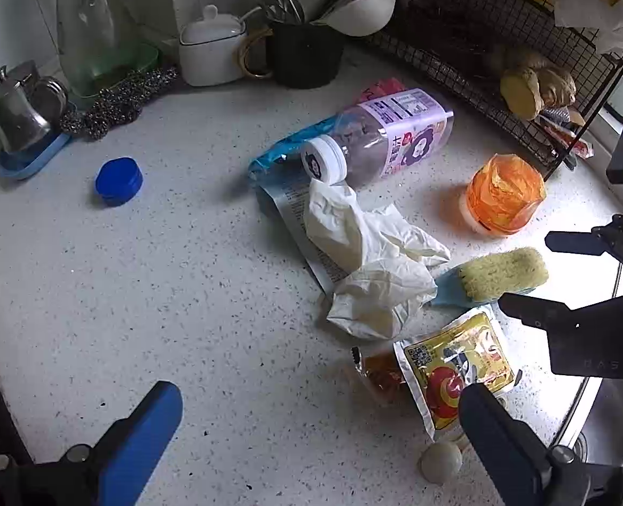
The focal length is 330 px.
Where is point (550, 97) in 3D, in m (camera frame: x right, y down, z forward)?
(0.247, -0.173, 0.248)

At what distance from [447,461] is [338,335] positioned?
0.115 meters

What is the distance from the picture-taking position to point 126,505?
58 mm

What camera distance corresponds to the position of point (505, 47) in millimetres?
301

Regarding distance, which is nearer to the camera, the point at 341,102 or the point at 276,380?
the point at 276,380

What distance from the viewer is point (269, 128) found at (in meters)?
0.297

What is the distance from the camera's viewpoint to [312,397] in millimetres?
192

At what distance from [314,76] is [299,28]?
0.063 metres

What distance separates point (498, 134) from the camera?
32.5 centimetres

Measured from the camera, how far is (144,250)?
23.3cm

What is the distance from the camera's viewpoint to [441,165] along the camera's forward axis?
28.9cm

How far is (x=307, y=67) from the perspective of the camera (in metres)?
0.306

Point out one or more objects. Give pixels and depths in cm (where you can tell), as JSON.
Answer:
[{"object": "steel teapot", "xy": [19, 110]}, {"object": "blue bottle cap", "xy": [119, 180], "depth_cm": 24.1}, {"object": "dark utensil mug", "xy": [305, 54], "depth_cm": 29.0}, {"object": "white lidded pot", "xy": [211, 50], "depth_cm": 28.0}, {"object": "small white spoon", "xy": [441, 462], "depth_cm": 16.8}, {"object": "blue wrapper", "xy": [281, 164], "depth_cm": 23.7}]

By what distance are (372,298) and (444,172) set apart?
0.160 meters

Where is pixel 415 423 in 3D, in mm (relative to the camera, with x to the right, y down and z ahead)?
(69, 110, 185)

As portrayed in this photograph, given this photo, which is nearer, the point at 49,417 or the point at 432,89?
the point at 49,417

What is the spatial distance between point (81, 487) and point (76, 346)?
0.192 m

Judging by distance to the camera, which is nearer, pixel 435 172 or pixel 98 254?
pixel 98 254
